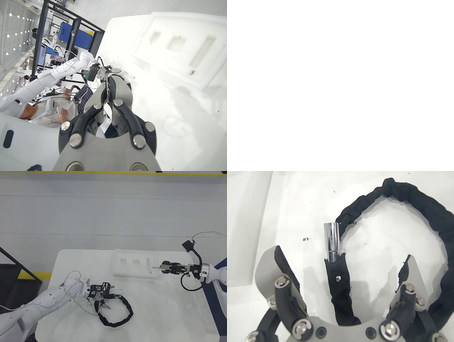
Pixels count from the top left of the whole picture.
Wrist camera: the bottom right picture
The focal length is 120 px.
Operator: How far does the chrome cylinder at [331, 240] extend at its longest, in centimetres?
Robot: About 4.9 cm.
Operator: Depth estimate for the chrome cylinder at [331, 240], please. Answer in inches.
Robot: About 5.6 in.
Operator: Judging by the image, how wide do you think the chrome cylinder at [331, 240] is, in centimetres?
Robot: About 1.8 cm.
